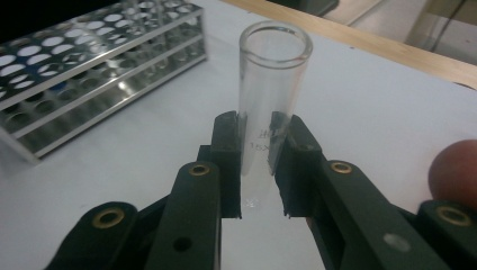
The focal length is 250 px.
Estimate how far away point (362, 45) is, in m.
0.41
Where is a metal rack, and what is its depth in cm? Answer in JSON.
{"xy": [81, 66], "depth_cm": 22.9}
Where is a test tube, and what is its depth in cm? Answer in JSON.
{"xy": [276, 43], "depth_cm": 6.8}
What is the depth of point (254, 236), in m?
0.19
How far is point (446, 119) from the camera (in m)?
0.27
